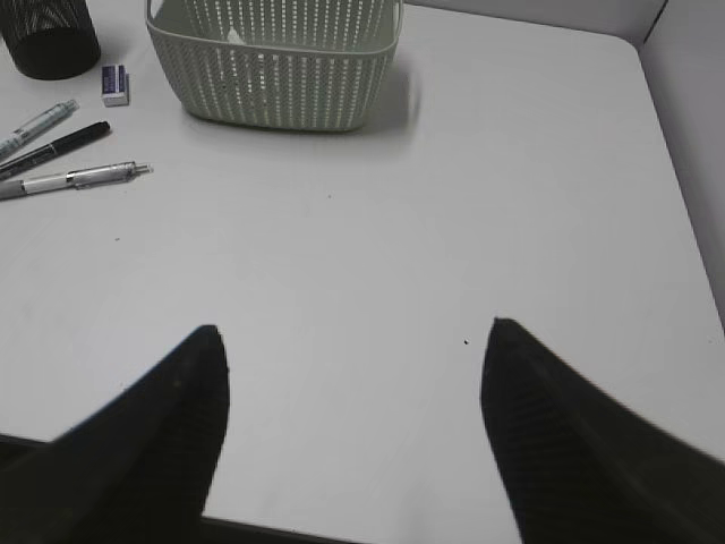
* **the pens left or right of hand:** left
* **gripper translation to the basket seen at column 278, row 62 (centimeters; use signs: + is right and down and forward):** -5.6, -2.8, 35.6
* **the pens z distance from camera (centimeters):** 43.4
